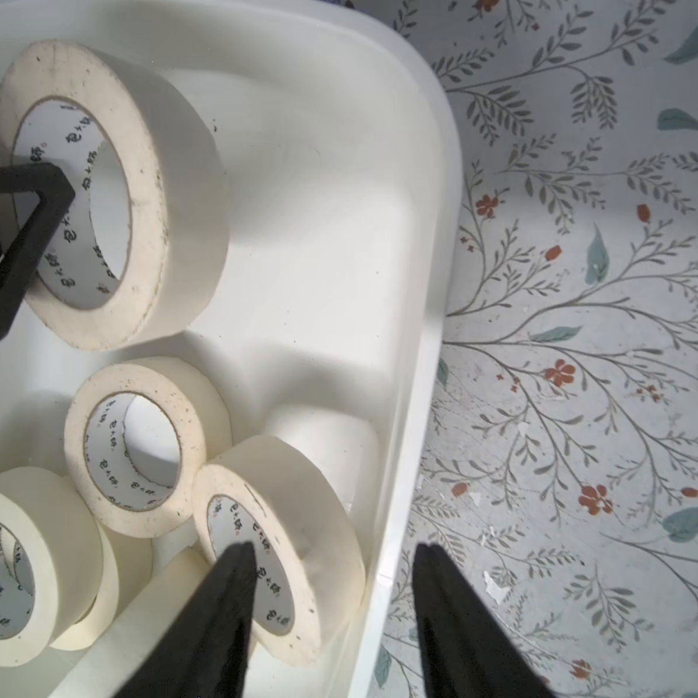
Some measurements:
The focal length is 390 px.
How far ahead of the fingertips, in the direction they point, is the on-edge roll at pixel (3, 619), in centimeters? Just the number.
10.0
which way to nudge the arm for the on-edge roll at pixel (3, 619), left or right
left
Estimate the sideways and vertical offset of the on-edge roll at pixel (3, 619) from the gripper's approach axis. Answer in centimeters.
23.5 left, then 19.7 down
